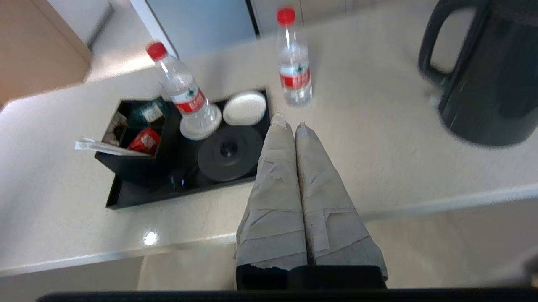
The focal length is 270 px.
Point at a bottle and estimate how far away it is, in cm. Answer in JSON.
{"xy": [292, 47], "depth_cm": 48.6}
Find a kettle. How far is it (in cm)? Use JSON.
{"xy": [488, 105], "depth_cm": 39.0}
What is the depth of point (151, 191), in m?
0.542
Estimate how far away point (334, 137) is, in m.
0.524
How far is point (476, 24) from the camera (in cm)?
35.4
